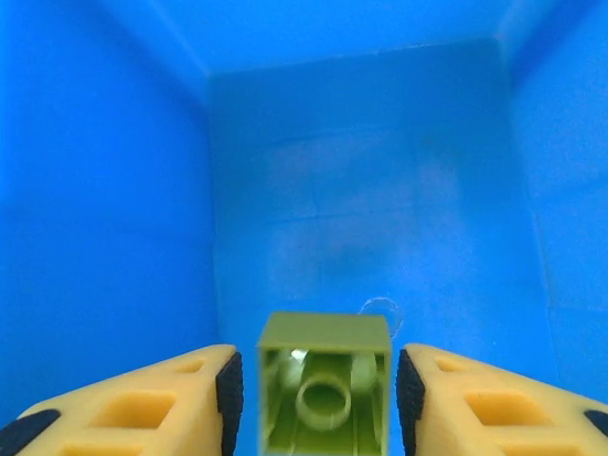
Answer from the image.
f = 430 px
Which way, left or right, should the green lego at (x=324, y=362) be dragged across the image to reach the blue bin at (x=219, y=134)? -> left
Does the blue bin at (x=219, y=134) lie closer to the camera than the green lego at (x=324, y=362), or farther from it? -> farther
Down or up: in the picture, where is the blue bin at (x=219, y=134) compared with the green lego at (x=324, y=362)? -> up
